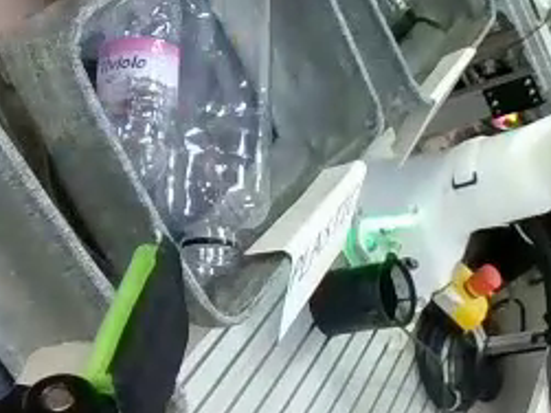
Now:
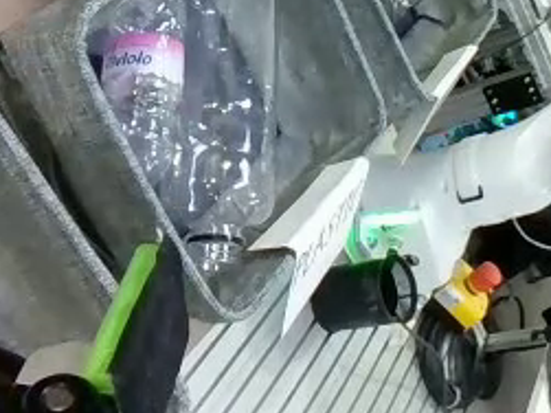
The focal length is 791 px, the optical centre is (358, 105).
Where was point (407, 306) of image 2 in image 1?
[406, 309]
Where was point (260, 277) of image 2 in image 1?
[256, 281]
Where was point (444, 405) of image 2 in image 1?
[444, 408]
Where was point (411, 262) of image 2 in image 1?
[410, 265]
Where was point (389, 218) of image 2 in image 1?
[388, 221]
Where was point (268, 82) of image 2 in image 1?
[264, 85]
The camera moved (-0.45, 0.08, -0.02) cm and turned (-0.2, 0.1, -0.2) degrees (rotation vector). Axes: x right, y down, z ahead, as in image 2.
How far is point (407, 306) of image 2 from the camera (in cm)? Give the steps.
Same point in image 1: (406, 309)
Lens distortion: small
Corrected for the turn = (406, 309) rotated by (0.2, -0.1, 0.2) degrees = (404, 306)
Disparity in x = 404 - 407 = -3 px, too small to triangulate
Depth: about 98.9 cm
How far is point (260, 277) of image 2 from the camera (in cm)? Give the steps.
Same point in image 1: (256, 281)
Lens distortion: small
Corrected for the turn = (256, 281) rotated by (0.2, -0.1, 0.2) degrees = (254, 278)
Disparity in x = 254 - 260 = -6 px, too small to triangulate
Depth: about 54.3 cm
